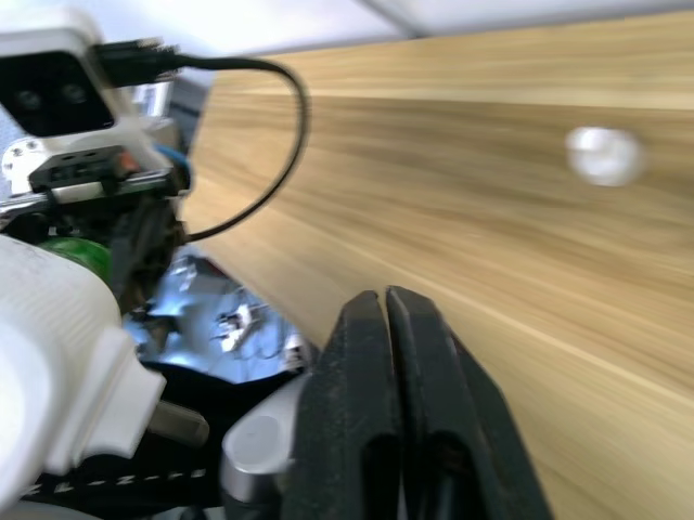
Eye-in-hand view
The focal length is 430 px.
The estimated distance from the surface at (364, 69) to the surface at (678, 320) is 32 cm.
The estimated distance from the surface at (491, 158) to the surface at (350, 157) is 14 cm.
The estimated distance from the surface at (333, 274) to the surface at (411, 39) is 22 cm.
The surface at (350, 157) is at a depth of 39 cm.
